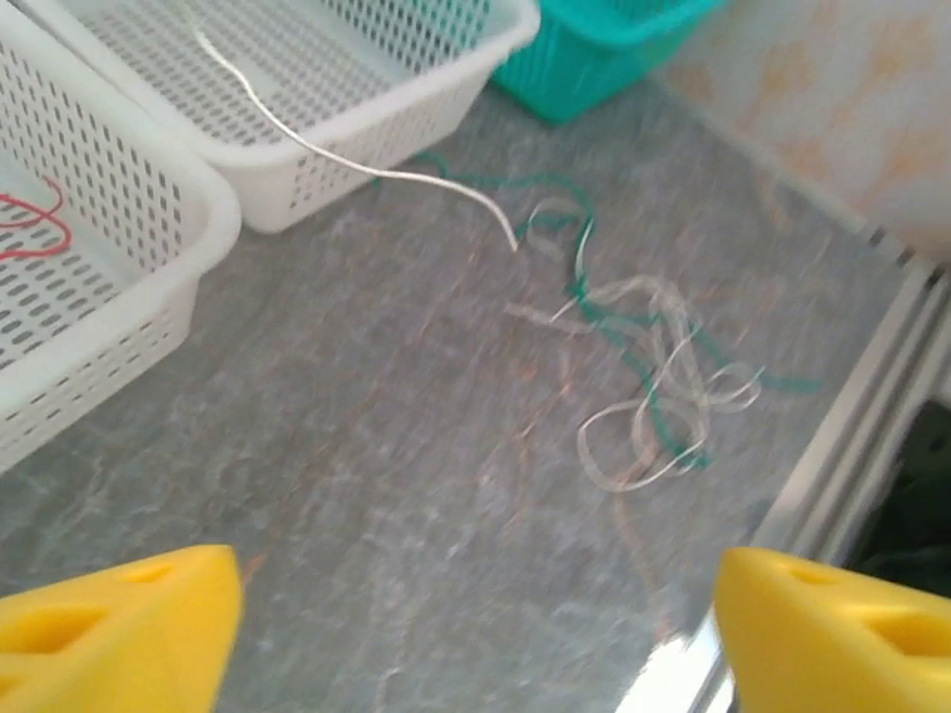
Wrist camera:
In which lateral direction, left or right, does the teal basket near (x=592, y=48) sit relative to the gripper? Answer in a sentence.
To center on the teal basket near (x=592, y=48), the arm must translate right.
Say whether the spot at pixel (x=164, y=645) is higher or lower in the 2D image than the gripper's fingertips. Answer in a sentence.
In the 2D image, the spot at pixel (x=164, y=645) appears lower than the gripper's fingertips.
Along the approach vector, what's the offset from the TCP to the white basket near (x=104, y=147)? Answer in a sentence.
Counting only the direction the gripper points, the white basket near (x=104, y=147) is ahead of the jaw tips by 24.1 centimeters.
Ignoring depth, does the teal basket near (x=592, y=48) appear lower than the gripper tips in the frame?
No.
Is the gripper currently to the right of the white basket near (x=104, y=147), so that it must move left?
yes
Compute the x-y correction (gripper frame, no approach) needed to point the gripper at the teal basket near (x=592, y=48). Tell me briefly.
Shift 8.1 centimeters right and 9.0 centimeters up.
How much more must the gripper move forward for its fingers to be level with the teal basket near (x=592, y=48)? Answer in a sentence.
To be level with the teal basket near (x=592, y=48), the gripper must still advance 39.9 centimeters.
